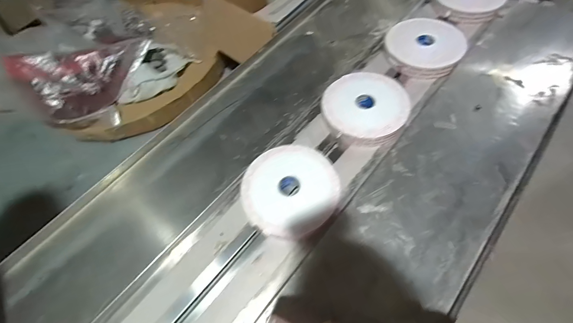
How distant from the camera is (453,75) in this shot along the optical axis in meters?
0.623

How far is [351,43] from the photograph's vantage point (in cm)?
70.1

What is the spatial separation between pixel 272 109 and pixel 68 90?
26.00 inches

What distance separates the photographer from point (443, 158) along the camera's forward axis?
1.710ft

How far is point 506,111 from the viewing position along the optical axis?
0.566 metres

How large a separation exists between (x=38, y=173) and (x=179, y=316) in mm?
808

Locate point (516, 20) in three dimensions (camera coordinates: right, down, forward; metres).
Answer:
(0.551, -0.338, 0.656)

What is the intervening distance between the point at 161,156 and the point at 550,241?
1.458 m

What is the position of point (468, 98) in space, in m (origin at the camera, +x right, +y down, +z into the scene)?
(0.383, -0.133, 0.577)

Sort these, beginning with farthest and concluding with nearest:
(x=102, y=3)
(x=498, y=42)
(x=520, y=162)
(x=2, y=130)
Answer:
(x=102, y=3) > (x=2, y=130) > (x=498, y=42) > (x=520, y=162)

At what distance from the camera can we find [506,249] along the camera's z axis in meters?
1.160

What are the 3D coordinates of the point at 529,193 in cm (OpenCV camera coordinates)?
(104.7, 13.7, 118.2)

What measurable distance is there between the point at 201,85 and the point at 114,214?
1.580 feet

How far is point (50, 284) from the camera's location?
1.541 ft

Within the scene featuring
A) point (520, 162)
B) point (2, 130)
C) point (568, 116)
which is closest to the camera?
point (520, 162)

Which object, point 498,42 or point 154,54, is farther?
point 154,54

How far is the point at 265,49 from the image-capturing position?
71.2 cm

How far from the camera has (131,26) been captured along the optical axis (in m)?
0.960

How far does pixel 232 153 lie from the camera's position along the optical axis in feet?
1.865

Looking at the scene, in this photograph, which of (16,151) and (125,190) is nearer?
(125,190)

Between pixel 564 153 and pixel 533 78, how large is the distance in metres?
1.183

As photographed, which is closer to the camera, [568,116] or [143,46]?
[143,46]

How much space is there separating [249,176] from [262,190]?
0.129ft
